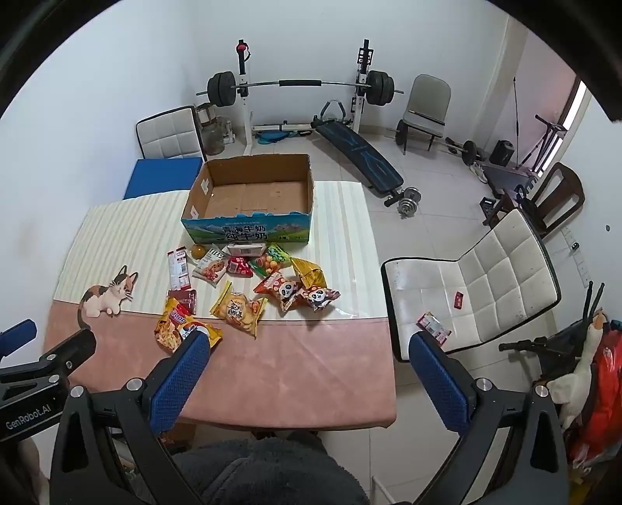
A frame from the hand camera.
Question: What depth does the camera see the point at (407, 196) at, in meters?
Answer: 1.68 m

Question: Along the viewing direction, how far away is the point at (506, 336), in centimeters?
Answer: 119 cm

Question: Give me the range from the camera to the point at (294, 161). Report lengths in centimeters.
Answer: 69 cm

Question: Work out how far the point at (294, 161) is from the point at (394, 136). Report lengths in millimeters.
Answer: 2168 mm

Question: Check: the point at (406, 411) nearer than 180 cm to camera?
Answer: yes

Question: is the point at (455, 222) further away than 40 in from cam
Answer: yes

